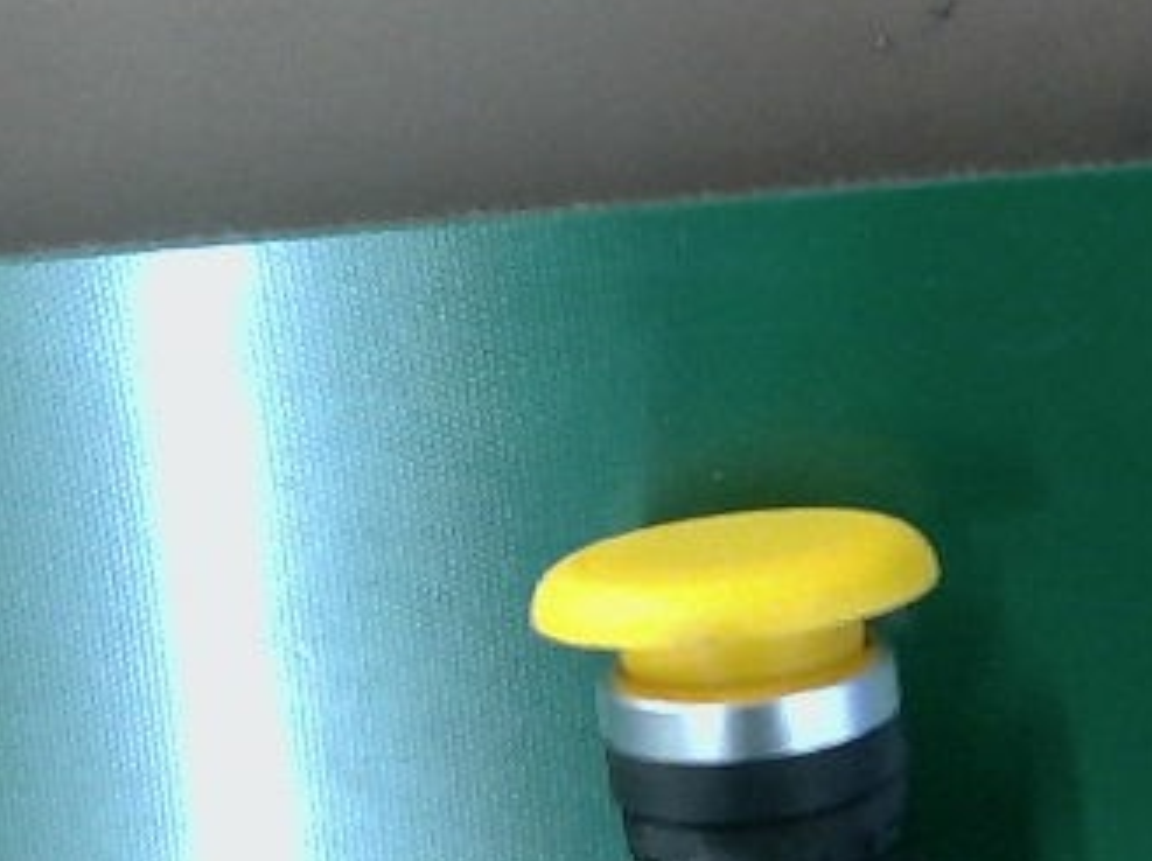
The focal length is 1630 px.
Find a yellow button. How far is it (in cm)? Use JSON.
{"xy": [730, 603], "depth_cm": 15.3}
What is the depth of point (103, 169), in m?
0.253
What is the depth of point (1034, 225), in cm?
17.1
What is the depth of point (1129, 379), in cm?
17.2
